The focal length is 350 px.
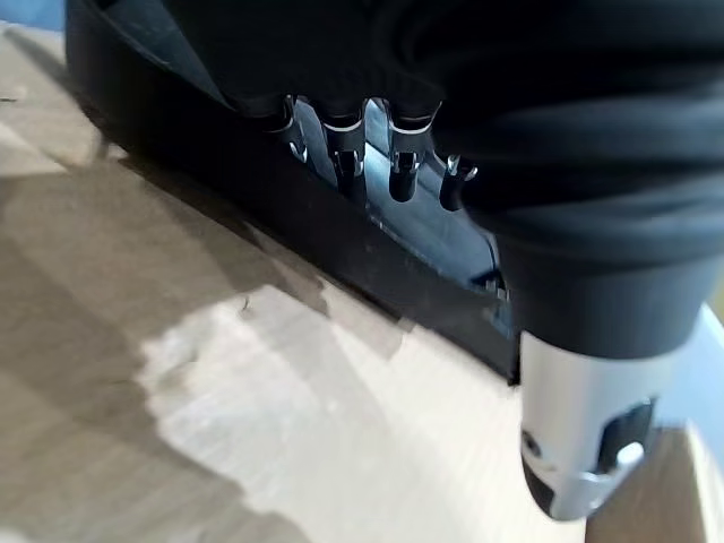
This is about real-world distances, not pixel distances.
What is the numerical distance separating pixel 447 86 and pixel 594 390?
0.193 feet

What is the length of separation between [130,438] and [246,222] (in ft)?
0.294

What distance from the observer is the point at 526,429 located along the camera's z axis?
0.081 meters

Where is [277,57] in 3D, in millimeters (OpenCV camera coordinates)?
(-18, -47, 71)

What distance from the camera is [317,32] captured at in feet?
0.208

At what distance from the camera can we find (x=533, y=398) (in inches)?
2.96

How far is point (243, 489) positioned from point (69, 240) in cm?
8.5

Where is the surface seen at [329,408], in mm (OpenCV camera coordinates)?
(-14, 40, 121)

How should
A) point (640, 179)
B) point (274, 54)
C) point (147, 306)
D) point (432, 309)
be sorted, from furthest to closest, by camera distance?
point (432, 309) → point (147, 306) → point (274, 54) → point (640, 179)

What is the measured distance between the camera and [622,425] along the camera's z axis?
6.8cm

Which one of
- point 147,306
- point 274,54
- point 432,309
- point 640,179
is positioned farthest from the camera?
point 432,309

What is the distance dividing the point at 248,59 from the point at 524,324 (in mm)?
77

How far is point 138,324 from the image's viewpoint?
9.9 cm

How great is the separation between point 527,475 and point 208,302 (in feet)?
0.341

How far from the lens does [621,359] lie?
2.37 inches

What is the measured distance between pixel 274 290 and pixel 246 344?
27mm

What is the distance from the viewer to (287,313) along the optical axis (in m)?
0.133

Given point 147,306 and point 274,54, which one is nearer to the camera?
point 274,54

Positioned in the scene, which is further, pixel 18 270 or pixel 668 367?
pixel 18 270

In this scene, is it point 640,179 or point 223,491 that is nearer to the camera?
point 640,179

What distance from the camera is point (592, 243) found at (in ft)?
0.169

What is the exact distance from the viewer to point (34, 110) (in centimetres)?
11.8

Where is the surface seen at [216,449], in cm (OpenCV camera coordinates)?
(-4.0, 4.1, 9.3)
